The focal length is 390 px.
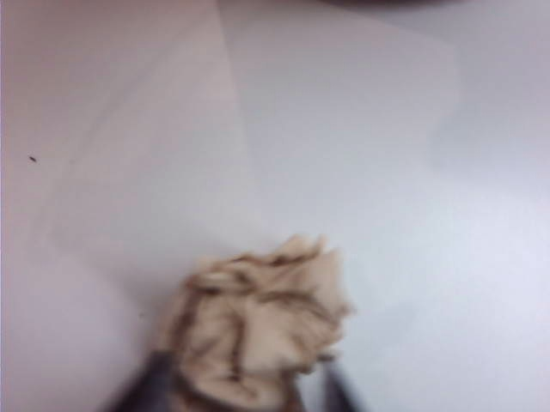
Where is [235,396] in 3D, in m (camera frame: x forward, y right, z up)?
(0.098, -0.011, -0.048)

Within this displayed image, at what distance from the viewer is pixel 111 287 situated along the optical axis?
12.6cm

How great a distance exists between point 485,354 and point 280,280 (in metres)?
0.064

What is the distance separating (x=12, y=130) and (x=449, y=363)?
172 mm

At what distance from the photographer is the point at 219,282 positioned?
107 mm

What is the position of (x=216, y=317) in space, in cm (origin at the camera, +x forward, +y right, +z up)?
(10.4, -1.7, -3.0)

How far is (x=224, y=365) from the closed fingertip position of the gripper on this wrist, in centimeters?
0.8

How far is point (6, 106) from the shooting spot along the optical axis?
0.153 m

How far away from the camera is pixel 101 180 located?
140 mm

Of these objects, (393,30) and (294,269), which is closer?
(294,269)

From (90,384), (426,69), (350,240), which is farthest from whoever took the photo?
(426,69)

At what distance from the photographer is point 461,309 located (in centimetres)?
11.8

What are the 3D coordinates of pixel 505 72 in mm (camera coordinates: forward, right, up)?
(145, 84, 49)

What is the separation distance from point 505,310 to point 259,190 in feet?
0.279

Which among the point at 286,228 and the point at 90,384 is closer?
the point at 90,384

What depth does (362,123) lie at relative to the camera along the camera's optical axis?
142mm

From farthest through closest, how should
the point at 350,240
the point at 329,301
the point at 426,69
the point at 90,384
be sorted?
the point at 426,69 > the point at 350,240 > the point at 329,301 > the point at 90,384

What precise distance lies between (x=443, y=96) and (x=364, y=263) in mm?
69

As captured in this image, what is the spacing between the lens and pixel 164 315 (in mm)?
122

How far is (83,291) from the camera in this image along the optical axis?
4.99 inches

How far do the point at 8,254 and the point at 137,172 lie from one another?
1.99 inches

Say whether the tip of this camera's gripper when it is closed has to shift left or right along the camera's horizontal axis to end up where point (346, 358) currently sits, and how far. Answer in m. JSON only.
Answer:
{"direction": "right", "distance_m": 0.029}

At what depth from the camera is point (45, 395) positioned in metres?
0.117

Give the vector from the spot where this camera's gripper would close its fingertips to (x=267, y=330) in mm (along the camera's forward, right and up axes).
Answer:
(5, 6, 5)

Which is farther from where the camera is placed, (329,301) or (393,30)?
(393,30)

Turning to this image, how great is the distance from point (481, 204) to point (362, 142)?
1.75 inches
